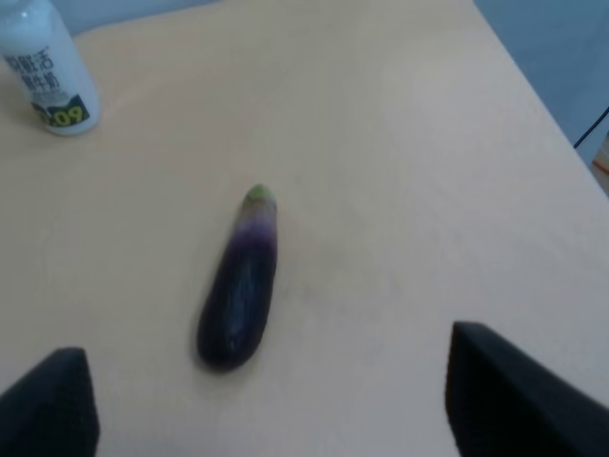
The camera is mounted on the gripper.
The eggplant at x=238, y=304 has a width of 4.2 cm.
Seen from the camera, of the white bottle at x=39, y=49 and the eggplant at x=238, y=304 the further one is the white bottle.
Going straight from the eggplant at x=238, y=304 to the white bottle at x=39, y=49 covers 25.7 cm.
